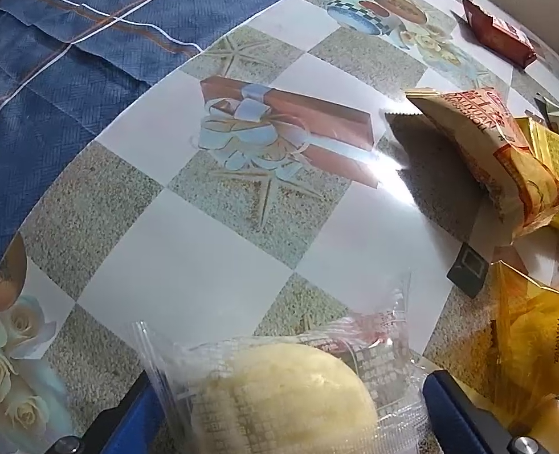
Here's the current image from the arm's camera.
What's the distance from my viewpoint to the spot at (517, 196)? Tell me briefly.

Seen from the camera, the spot at (517, 196) lies at a depth of 0.136 m.

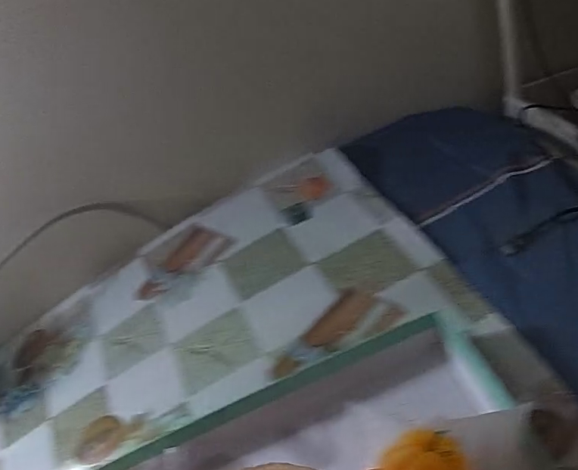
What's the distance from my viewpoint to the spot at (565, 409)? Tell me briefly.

Seen from the camera, the spot at (565, 409) lies at a depth of 0.223 m.

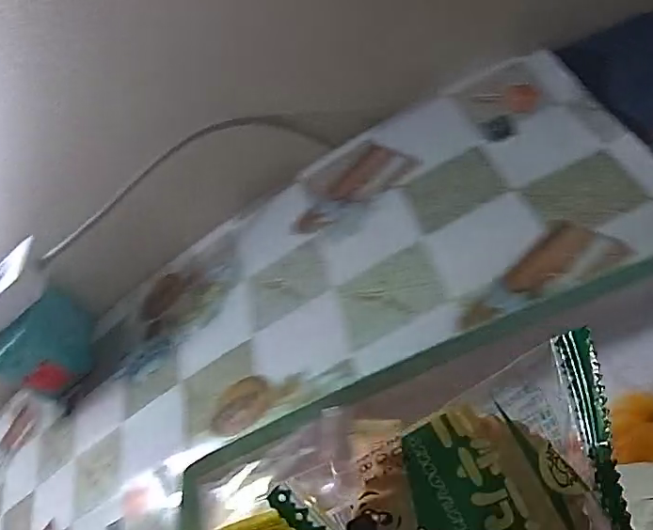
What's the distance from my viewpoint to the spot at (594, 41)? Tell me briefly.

Seen from the camera, the spot at (594, 41) lies at a depth of 0.430 m.

